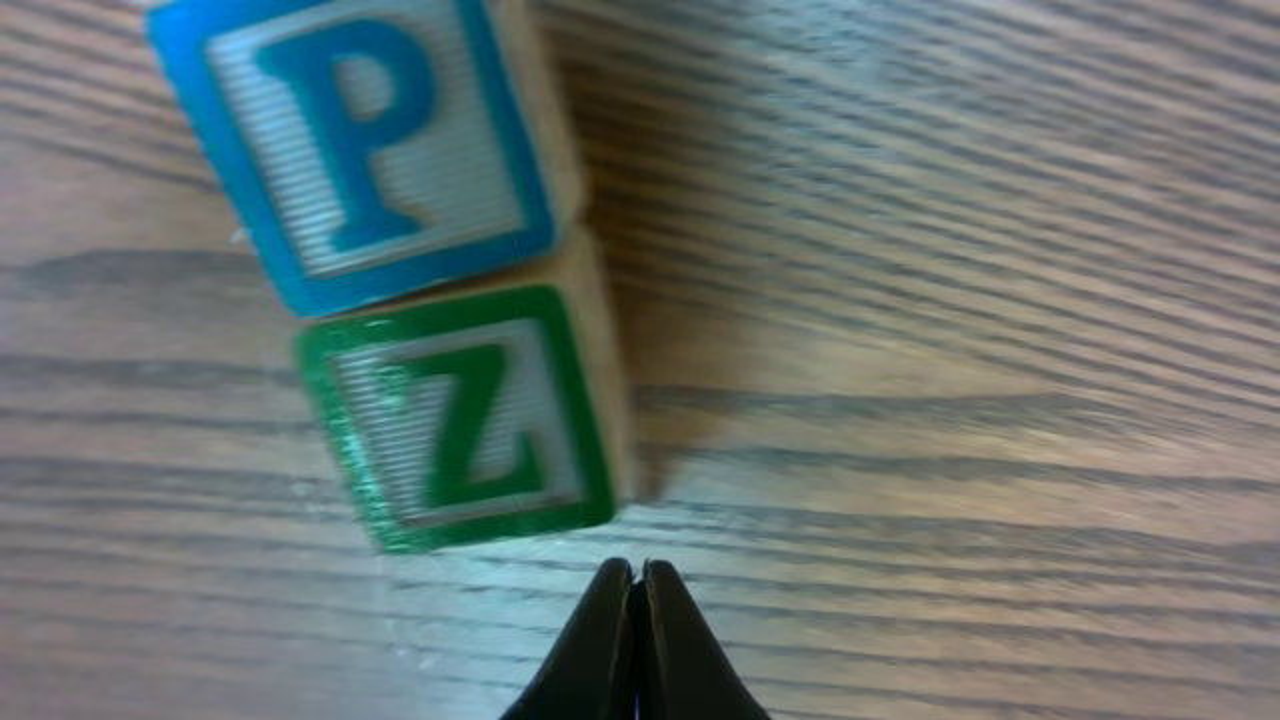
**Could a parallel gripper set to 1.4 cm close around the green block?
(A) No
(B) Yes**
(A) No

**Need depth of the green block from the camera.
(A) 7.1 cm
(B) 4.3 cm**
(A) 7.1 cm

